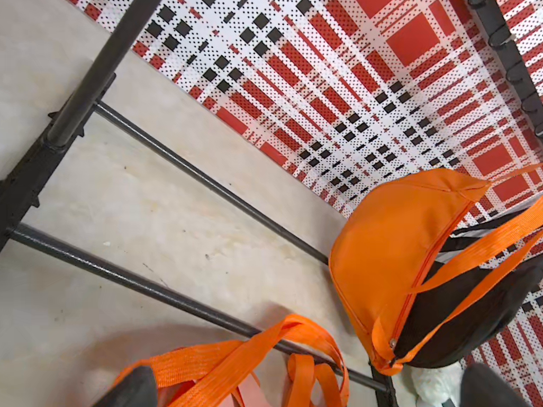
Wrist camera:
In this image, the orange bag located at (208, 372) sits on the gripper's left.
The approach-axis offset between the TCP and the orange bag located at (208, 372) is 6.2 inches.
